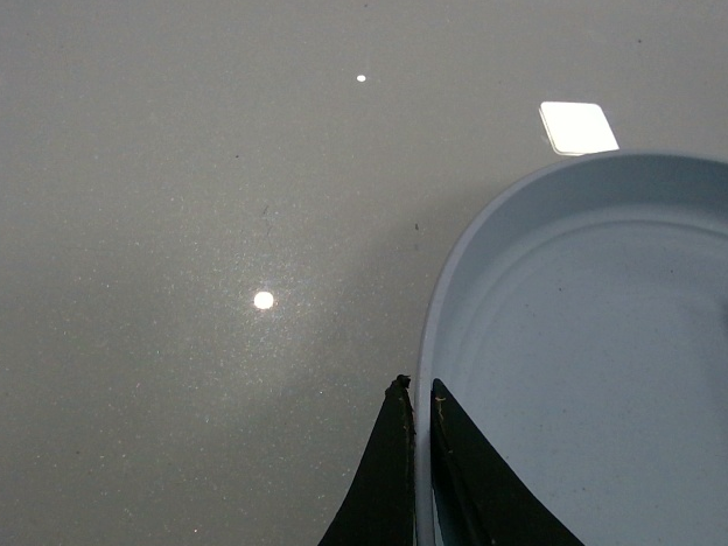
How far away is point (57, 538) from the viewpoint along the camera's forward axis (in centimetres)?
10.0

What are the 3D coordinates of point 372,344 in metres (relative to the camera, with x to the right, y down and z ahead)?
(0.002, 0.020, 0.128)

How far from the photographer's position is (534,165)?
0.550 ft

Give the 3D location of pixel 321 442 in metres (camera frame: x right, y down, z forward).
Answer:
(-0.011, 0.043, 0.116)

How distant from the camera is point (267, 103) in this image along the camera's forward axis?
0.175 m

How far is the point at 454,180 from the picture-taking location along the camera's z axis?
0.161 m

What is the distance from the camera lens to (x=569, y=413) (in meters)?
0.119

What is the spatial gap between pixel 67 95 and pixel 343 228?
0.113 m

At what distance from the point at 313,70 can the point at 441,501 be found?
16.5 centimetres

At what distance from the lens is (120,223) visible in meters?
0.143

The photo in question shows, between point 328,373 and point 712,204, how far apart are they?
13.2 cm

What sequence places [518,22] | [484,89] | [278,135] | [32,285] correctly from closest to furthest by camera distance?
[32,285] < [278,135] < [484,89] < [518,22]

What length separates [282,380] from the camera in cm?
12.3

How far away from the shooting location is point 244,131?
167 mm

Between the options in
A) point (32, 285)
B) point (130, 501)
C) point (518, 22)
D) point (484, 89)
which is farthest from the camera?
point (518, 22)

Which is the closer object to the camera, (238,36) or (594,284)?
(594,284)

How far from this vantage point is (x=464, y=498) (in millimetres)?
69

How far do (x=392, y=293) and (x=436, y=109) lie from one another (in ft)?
0.280

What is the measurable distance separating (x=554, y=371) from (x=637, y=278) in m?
0.047

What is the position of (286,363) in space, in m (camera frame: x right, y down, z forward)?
(-0.021, 0.025, 0.126)

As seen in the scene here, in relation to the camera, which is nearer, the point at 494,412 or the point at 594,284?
the point at 494,412

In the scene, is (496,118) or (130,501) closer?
(130,501)
